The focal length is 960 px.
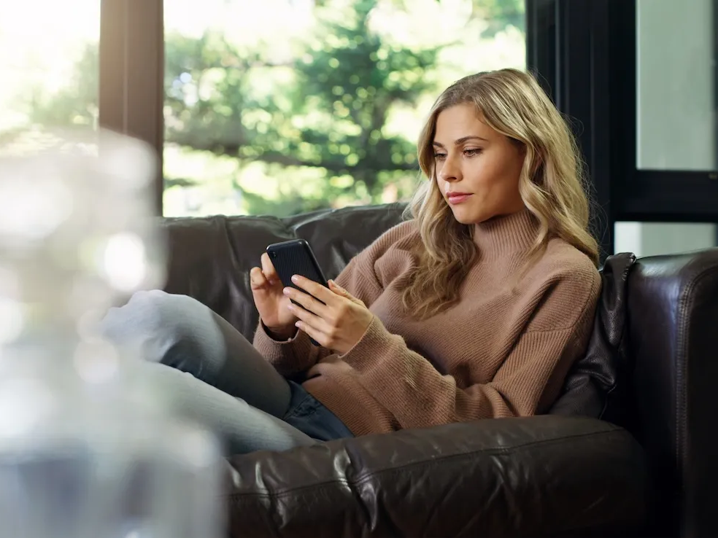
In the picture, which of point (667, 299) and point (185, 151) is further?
point (185, 151)

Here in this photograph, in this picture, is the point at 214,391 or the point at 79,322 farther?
the point at 214,391

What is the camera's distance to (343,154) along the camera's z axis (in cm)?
277

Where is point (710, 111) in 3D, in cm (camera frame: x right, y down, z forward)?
(105, -47, 291)

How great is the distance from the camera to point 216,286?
6.67ft

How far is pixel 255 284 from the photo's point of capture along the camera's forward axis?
1722 mm

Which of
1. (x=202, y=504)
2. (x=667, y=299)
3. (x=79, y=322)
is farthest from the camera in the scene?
(x=667, y=299)

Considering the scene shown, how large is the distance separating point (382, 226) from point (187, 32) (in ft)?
2.99

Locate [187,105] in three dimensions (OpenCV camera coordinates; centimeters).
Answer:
(-48, -45, 264)

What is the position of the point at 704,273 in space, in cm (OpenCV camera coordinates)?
(49, 1, 137)

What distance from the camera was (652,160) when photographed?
113 inches

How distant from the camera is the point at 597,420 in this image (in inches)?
54.5

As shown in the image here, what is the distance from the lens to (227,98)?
2676 millimetres

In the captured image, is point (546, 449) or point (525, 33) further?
point (525, 33)

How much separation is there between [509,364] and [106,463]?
1.36 metres

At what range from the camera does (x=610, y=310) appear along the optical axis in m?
1.63

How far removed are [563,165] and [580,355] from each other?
37cm

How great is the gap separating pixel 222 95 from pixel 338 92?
0.33 m

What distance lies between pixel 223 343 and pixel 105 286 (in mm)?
1195

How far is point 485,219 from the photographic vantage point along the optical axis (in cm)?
182

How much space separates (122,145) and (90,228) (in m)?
0.05

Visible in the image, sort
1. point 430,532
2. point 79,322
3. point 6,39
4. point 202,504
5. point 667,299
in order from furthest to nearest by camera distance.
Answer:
1. point 6,39
2. point 667,299
3. point 430,532
4. point 202,504
5. point 79,322

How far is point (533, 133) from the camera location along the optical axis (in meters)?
1.77
